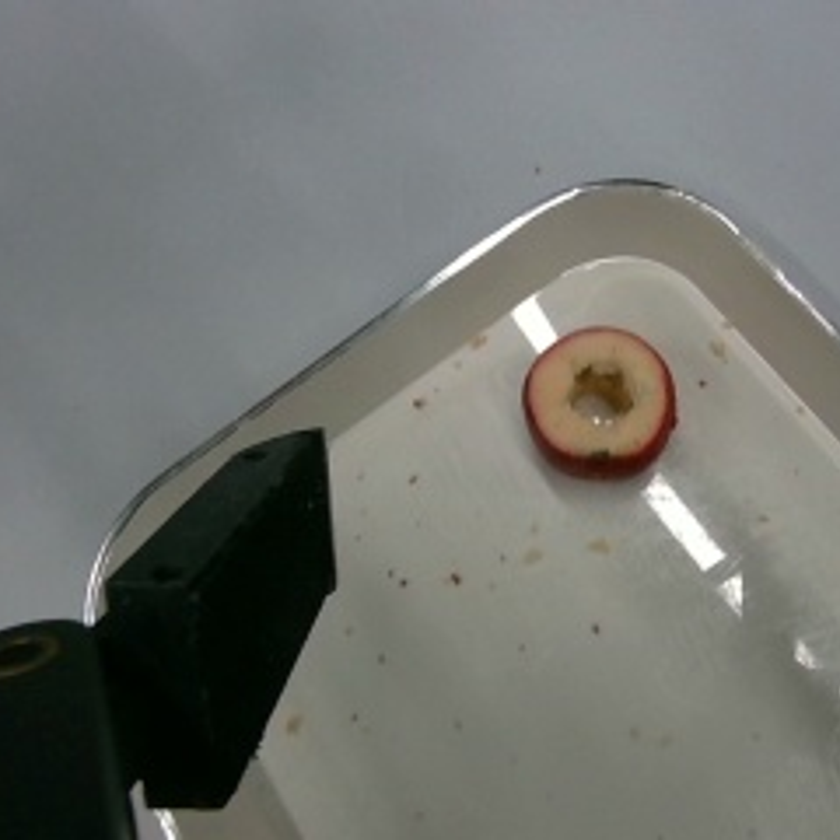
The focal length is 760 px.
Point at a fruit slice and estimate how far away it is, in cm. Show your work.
Location: (596, 390)
Opposite edges: (523, 402), (673, 402)
Apparent span = 673 - 523 = 150 px
True span ~ 2.8 cm
Depth = focal length * true span / apparent span = 760 * 2.8 / 150 = 14.2 cm
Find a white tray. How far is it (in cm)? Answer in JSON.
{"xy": [607, 663], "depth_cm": 14.5}
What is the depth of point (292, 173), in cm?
19.0
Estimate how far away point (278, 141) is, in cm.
19.3
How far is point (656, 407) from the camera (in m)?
0.140
